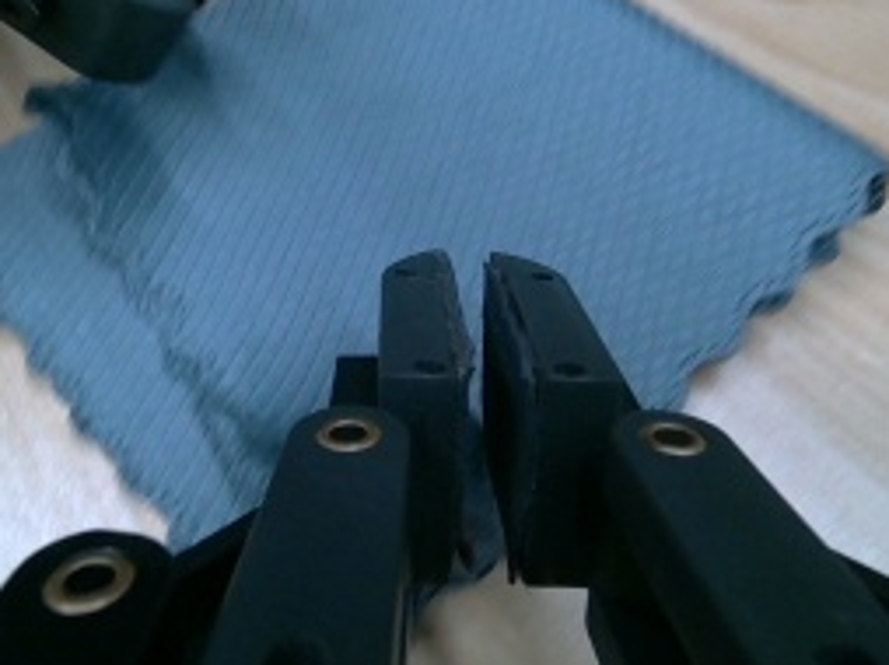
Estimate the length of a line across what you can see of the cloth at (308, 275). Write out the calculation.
Physical size: about 13.7 cm
Edges: (73, 411), (701, 50)
Size in pixels = sqrt((701 - 73)^2 + (411 - 50)^2) = 724 px
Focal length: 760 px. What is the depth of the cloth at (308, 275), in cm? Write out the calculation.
Distance = focal length * physical size / size in pixels = 760 * 13.7 / 724 = 14.4 cm
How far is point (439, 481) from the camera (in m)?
0.074
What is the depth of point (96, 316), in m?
0.134
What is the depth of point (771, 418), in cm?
11.6
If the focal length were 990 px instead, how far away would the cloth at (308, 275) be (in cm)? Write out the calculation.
Distance = focal length * physical size / size in pixels = 990 * 13.7 / 724 = 18.7 cm
